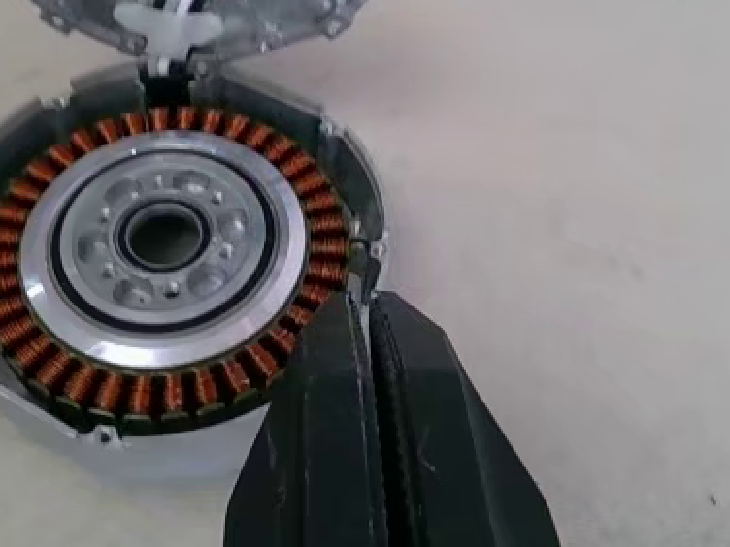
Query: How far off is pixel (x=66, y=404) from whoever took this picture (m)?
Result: 0.133m
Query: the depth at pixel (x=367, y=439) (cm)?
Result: 7.0cm
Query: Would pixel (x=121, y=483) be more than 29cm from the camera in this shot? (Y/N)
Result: N
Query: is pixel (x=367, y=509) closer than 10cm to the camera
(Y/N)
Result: Y
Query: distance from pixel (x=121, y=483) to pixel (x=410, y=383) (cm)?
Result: 9.3cm
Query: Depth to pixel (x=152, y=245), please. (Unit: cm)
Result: 15.3cm
